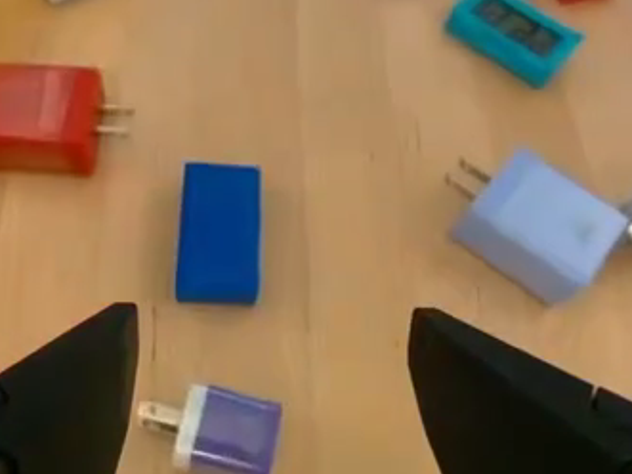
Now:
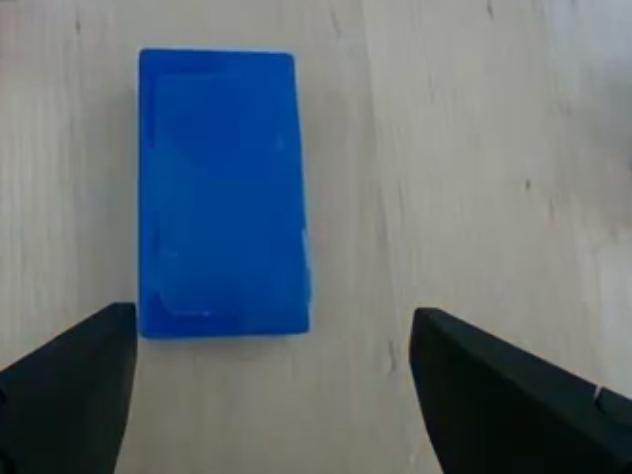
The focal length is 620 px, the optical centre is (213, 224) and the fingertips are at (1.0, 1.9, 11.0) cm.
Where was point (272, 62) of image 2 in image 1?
[248, 170]
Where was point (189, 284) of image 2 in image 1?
[199, 277]
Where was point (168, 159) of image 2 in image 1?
[194, 216]
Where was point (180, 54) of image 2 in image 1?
[204, 166]
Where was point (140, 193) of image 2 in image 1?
[179, 229]
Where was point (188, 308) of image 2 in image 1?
[197, 289]
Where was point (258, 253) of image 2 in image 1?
[234, 260]
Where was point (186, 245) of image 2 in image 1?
[199, 256]
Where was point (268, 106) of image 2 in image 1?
[244, 192]
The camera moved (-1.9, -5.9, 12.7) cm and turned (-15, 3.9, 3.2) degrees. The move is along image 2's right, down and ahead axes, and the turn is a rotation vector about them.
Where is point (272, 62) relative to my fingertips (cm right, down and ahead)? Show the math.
Same point in image 1: (248, 170)
Lens distortion: small
Corrected for the turn = (248, 170) rotated by (15, -3.9, -3.2) degrees = (198, -2)
Shift in x = 198 − 272 = -74 px
Pixels from centre = 198 − 213 = -15 px
Depth = (focal length × move right − pixels from centre × move ahead) ÷ shift = (620 × (-1.9) − (-15) × 12.7) ÷ (-74) = (-1178 − (-190.5)) ÷ (-74) = -987.5 ÷ (-74) = 13.3 cm
Right of the camera = (x − centre x) × depth ÷ focal length = (272 − 213) × 13.3 ÷ 620 = 1.3 cm
Down from the camera = (y − centre y) × depth ÷ focal length = (62 − 224) × 13.3 ÷ 620 = -3.5 cm
Offset = (right, down, depth) − fingertips = (1.3, -3.5, 13.3) − (1.0, 1.9, 11.0) = (0.3, -5.4, 2.3) cm
Between the fingers? no
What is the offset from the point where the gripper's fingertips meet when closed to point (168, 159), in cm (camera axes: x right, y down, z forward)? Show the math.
Same point in image 1: (194, 216)
Lens distortion: small
Corrected for the turn = (194, 216) rotated by (15, -3.9, -3.2) degrees = (145, 51)
Shift in y = 51 − 159 = -108 px
Pixels from centre = 51 − 224 = -173 px
Depth = (focal length × move down − pixels from centre × move ahead) ÷ shift = (620 × (-5.9) − (-173) × 12.7) ÷ (-108) = (-3658 − (-2197.1)) ÷ (-108) = -1460.9 ÷ (-108) = 13.5 cm
Right of the camera = (x − centre x) × depth ÷ focal length = (168 − 213) × 13.5 ÷ 620 = -1.0 cm
Down from the camera = (y − centre y) × depth ÷ focal length = (159 − 224) × 13.5 ÷ 620 = -1.4 cm
Offset = (right, down, depth) − fingertips = (-1.0, -1.4, 13.5) − (1.0, 1.9, 11.0) = (-2.0, -3.3, 2.5) cm
Between the fingers? no
